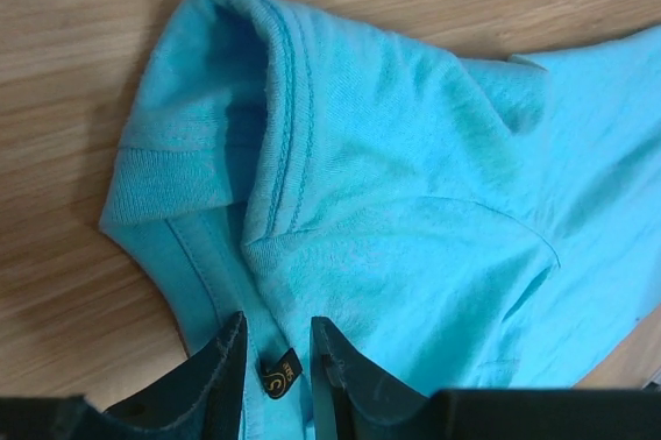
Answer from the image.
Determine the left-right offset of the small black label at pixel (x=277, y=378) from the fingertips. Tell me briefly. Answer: Looks like 0.1 cm left.
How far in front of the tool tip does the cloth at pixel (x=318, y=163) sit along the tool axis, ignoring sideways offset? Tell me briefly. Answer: Approx. 2.8 cm.
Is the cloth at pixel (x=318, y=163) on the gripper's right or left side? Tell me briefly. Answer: The cloth at pixel (x=318, y=163)? right.
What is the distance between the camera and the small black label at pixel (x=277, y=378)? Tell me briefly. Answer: Looks like 16.5 cm.
